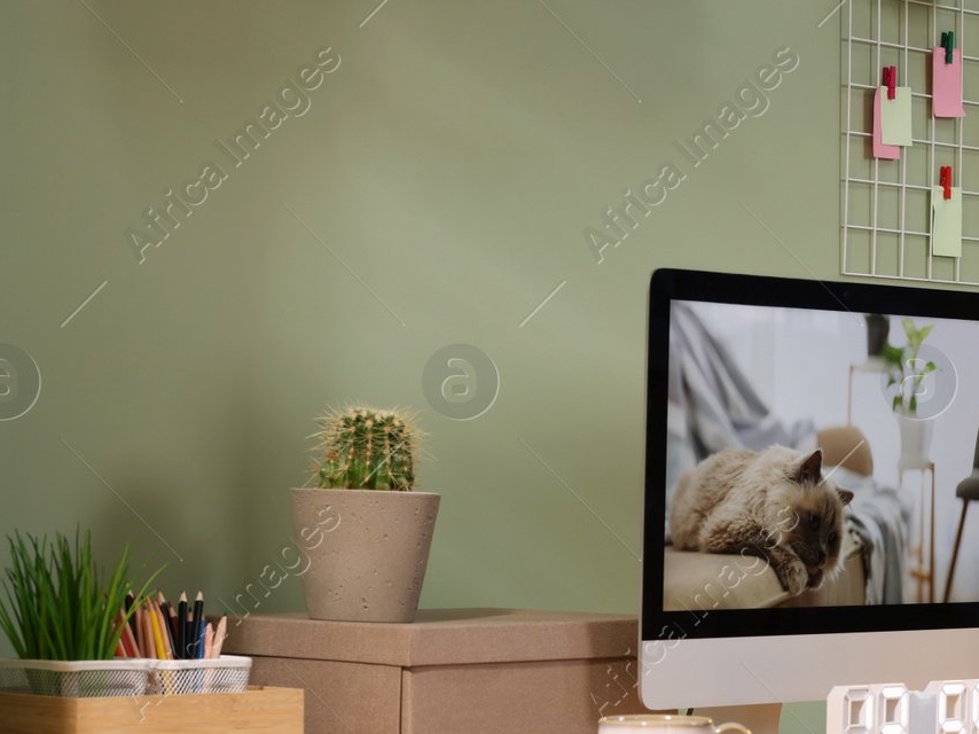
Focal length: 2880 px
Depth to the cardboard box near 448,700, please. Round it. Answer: 2.6 m or so.
